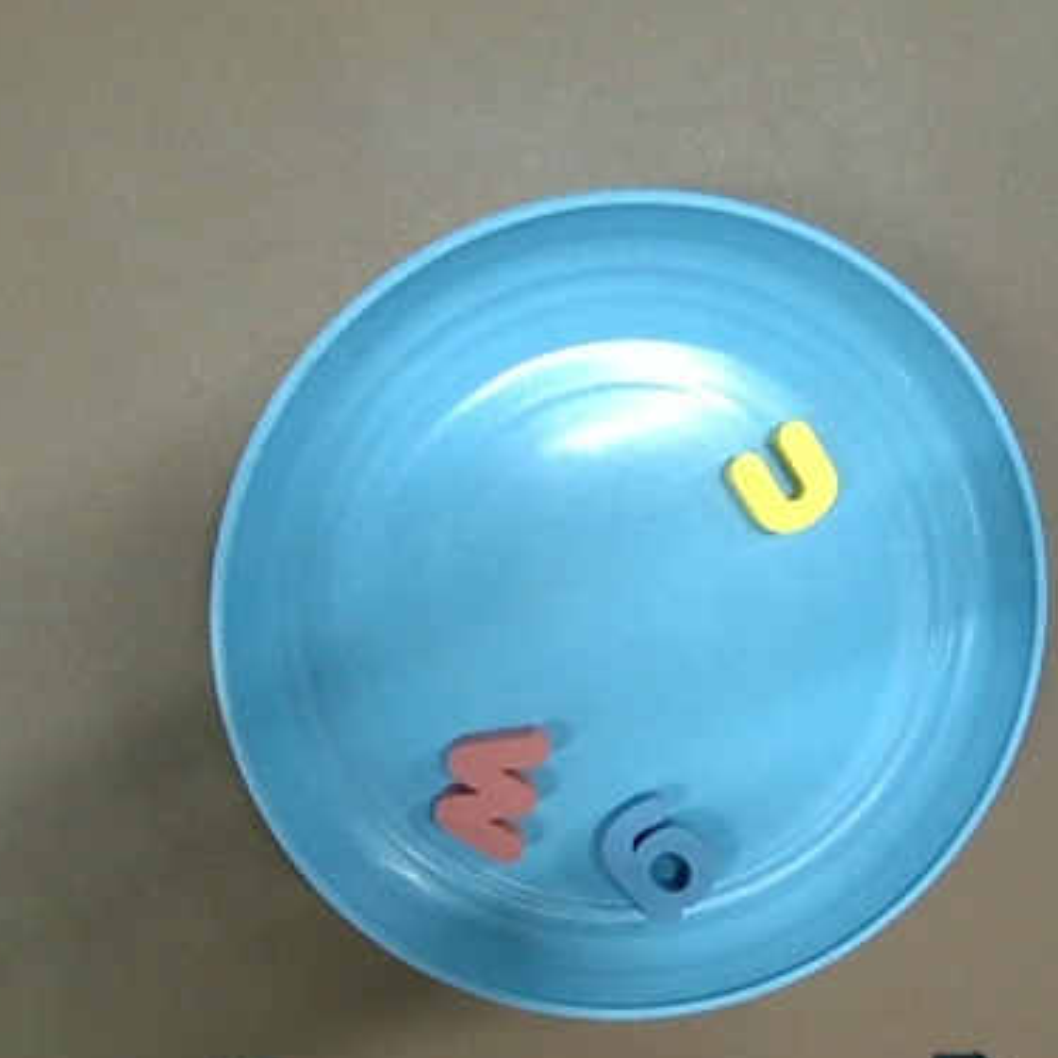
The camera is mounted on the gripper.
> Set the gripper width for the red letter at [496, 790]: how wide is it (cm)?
2.4 cm.
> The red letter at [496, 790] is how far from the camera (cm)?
27.5 cm.
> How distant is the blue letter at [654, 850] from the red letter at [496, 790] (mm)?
44 mm.
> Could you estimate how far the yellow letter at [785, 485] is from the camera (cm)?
27.4 cm.
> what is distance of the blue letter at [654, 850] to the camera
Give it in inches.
11.2 in.
